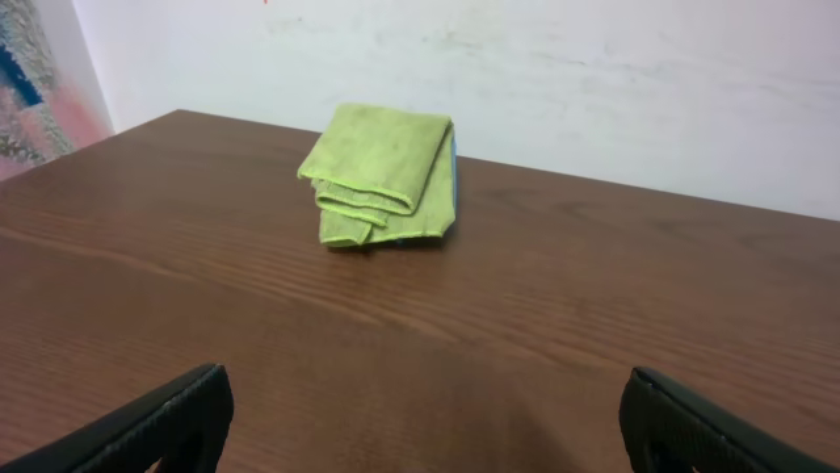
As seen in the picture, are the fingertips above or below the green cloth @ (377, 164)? Below
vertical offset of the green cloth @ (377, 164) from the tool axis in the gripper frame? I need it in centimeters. 4.3 cm down
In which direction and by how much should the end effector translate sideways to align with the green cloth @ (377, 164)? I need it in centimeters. 4.4 cm to the left
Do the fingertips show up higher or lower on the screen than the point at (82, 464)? Higher
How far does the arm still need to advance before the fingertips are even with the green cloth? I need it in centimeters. Roughly 32.0 cm
